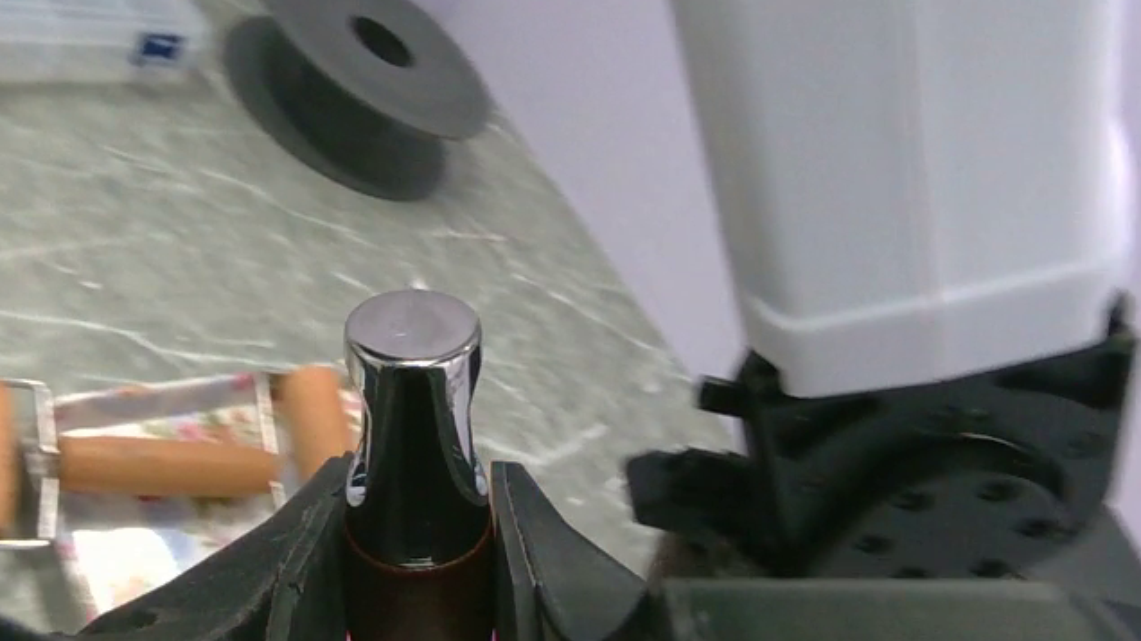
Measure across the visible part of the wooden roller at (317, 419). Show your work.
Physical size: about 2.8 cm
Opposite edges: (288, 427), (344, 413)
Size in the image = sqrt((344 - 288)^2 + (427 - 413)^2) = 58 px
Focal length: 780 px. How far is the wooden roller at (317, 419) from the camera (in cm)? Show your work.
Distance = focal length * physical size / size in the image = 780 * 2.8 / 58 = 37.7 cm
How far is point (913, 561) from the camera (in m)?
0.15
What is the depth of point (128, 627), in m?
0.07
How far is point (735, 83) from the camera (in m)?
0.11
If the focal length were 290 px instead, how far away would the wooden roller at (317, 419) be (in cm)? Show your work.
Distance = focal length * physical size / size in the image = 290 * 2.8 / 58 = 14.0 cm
